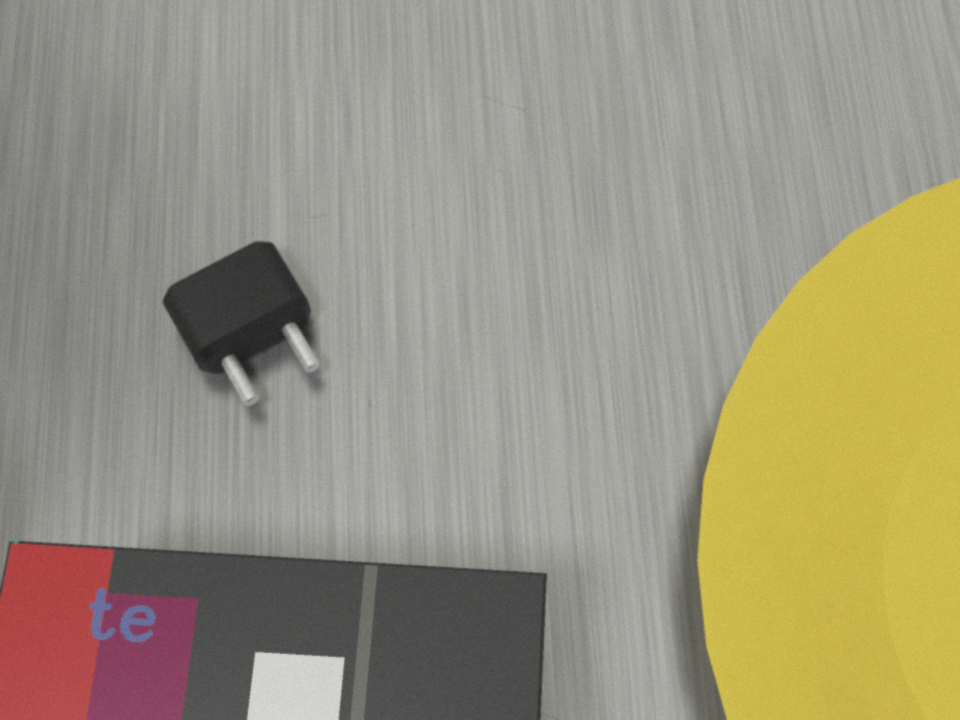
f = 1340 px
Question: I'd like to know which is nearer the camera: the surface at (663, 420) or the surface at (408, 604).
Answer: surface at (408, 604)

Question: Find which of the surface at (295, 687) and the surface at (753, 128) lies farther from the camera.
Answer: surface at (753, 128)

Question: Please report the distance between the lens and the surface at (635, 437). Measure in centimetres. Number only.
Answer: 37.3

